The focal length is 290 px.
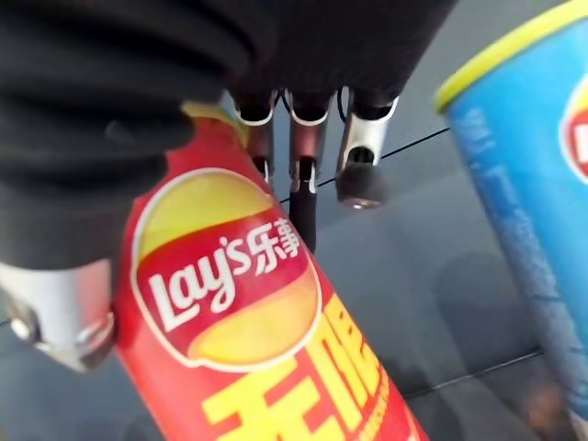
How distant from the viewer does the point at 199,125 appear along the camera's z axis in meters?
0.092

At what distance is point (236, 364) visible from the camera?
7.3 centimetres

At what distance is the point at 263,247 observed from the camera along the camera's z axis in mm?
85

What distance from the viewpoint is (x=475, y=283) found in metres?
0.236

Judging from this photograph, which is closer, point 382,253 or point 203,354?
point 203,354

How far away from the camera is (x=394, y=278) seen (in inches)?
10.20

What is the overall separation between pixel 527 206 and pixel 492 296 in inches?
5.67

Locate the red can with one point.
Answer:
[267, 349]

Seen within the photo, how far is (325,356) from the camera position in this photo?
0.080 metres

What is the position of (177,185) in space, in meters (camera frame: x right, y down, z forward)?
(-0.029, -0.014, 0.082)

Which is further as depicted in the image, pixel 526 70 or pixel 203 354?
pixel 526 70

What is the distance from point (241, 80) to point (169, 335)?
66mm

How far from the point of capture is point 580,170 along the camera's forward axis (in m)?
0.102

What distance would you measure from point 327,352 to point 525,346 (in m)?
0.215

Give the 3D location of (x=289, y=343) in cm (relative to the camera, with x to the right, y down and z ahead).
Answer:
(0.3, 2.9, 7.8)

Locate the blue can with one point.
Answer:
(524, 184)

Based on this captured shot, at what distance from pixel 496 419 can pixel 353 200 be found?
20.3 centimetres

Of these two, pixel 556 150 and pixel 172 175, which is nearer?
pixel 172 175

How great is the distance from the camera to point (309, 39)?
0.060 m
